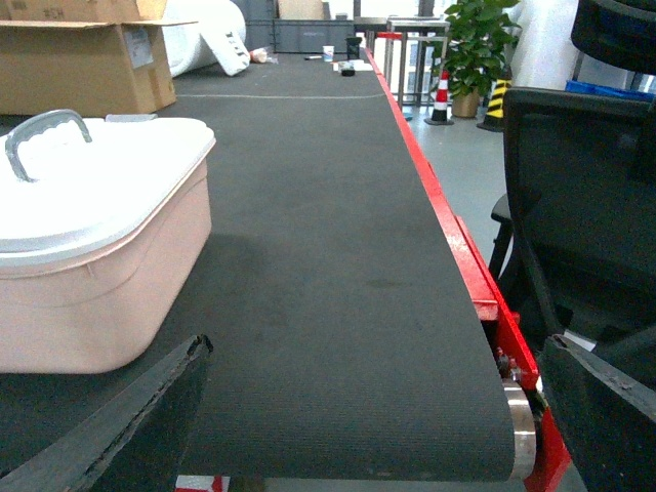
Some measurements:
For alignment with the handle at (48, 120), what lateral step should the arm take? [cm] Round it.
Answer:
28 left
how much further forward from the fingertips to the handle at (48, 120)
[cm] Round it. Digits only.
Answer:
31
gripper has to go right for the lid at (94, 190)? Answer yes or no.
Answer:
no
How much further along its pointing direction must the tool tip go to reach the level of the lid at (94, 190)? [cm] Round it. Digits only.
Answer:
23
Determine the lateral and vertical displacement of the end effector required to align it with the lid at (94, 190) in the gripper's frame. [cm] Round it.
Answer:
20 left / 5 down
